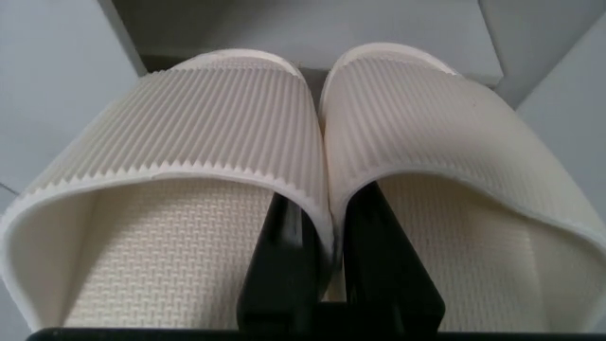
Who's farther from the camera here, pixel (x=150, y=61) or pixel (x=124, y=65)? -> pixel (x=150, y=61)
Given pixel (x=29, y=89) and pixel (x=64, y=45), return the one closer to the camera. -> pixel (x=64, y=45)
What's the distance between pixel (x=87, y=26) and pixel (x=102, y=101)? Use cm. -> 6.2
Measure how far pixel (x=64, y=45) and pixel (x=124, y=65) are from each other. Use cm. -> 3.3
how far is it pixel (x=474, y=57) to pixel (x=150, y=61)
Use cm. -> 25.8
Pixel (x=474, y=57) or pixel (x=87, y=26), farther from camera? -> pixel (x=474, y=57)
Along the viewing direction, how far away is pixel (x=102, y=101)? Use cm. -> 21.6
